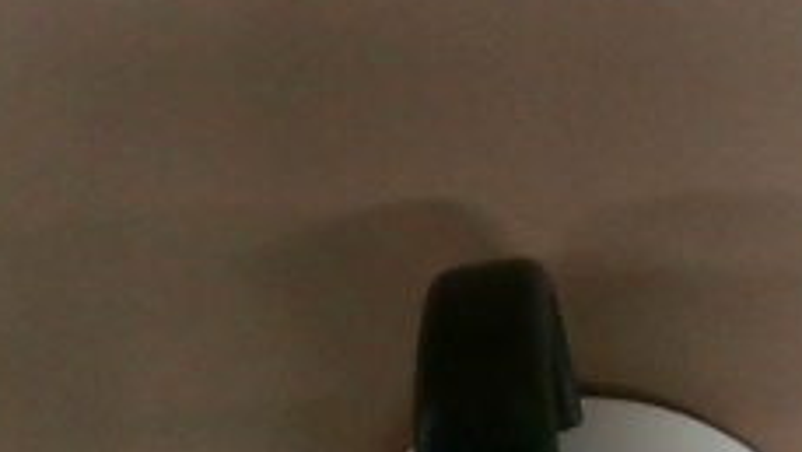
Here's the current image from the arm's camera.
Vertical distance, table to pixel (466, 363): 5.3 centimetres.
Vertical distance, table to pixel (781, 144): 0.0 centimetres.
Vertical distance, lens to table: 19.5 centimetres.
